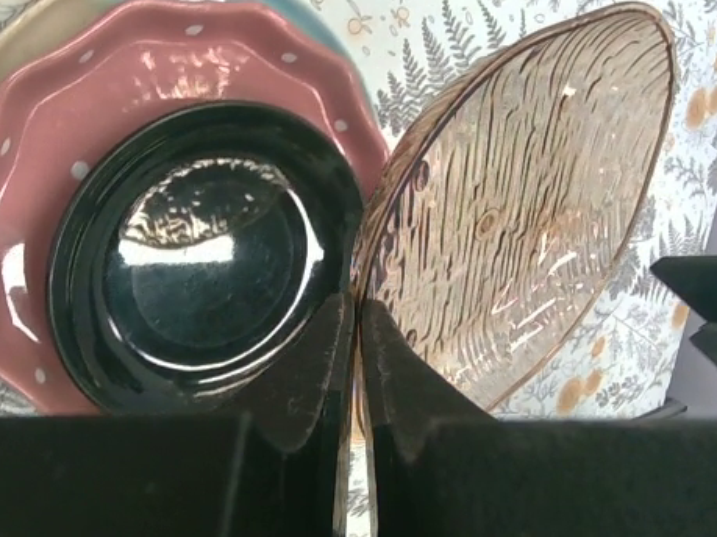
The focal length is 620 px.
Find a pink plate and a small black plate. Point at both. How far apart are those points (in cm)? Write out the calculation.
Pink plate: pixel (153, 58), depth ~ 23.9 cm
Small black plate: pixel (203, 245), depth ~ 26.4 cm
Offset across the image ~ 7.5 cm
Depth offset = 26.4 - 23.9 = 2.5 cm
Straight-line distance = sqrt(offset across the image**2 + depth offset**2) = sqrt(7.5**2 + 2.5**2) = 7.9 cm
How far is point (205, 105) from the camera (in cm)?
23.8
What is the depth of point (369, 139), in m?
0.30
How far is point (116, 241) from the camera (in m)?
0.24
